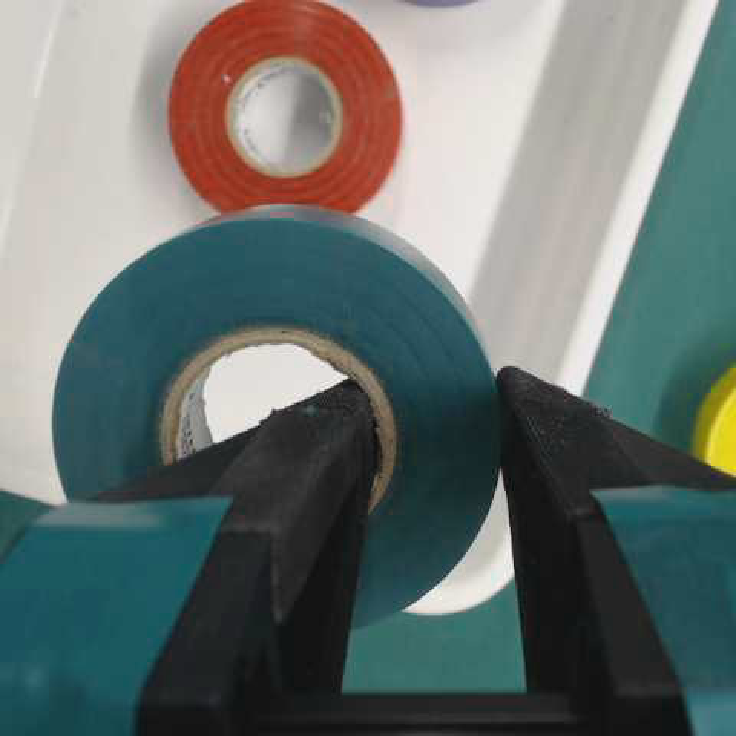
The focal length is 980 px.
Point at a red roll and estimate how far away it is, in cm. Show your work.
Pixel: (307, 34)
Edges: (169, 105), (399, 105)
Span in the image = 399 - 169 = 230 px
Real span ≈ 7.2 cm
Distance from the camera = focal length · real span / span in the image = 980 · 7.2 / 230 = 30.7 cm
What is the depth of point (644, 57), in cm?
29.6
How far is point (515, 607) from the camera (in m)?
0.355
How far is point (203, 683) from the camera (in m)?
0.066
